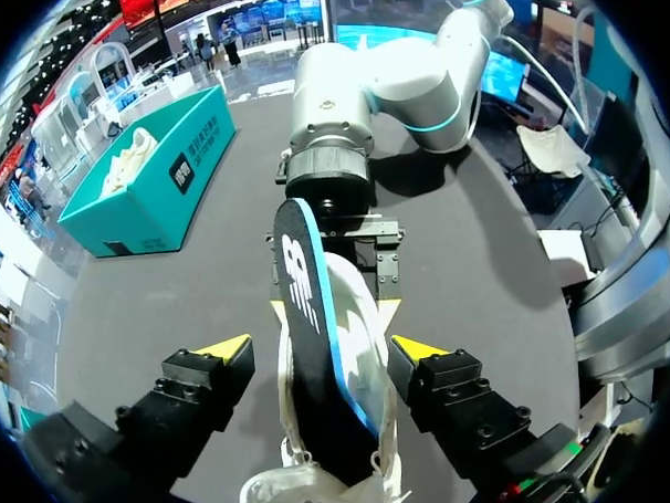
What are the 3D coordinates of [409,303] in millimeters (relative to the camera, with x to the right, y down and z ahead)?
(87, 60, 258)

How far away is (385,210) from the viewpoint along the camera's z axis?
335mm

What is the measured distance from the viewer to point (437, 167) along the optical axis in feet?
1.280

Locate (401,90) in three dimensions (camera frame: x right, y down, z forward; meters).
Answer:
(0.074, -0.177, 0.204)

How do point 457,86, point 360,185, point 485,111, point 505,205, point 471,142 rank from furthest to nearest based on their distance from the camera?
point 485,111 → point 471,142 → point 505,205 → point 457,86 → point 360,185

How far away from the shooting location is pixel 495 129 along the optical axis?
1.955 m

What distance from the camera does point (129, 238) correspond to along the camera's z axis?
0.892 feet

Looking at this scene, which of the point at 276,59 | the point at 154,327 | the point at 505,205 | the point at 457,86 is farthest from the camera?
the point at 276,59

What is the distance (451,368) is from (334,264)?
0.317ft

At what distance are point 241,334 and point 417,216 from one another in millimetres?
285

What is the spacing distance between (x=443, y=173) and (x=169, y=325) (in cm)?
50.7

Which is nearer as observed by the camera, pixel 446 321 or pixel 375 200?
pixel 446 321

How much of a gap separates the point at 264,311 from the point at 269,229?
0.121 meters

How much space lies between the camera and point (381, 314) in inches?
7.87

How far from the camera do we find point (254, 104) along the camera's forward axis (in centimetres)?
61.5

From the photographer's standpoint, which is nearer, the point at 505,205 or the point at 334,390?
the point at 334,390

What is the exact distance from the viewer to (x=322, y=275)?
89mm

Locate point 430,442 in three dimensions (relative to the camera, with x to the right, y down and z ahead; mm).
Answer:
(101, 199, 167)

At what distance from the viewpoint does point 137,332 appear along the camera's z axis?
9.39 inches

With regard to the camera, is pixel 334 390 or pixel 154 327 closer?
pixel 334 390

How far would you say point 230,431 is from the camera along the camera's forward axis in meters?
0.180

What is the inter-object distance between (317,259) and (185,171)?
1.181ft

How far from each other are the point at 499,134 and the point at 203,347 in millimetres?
2974
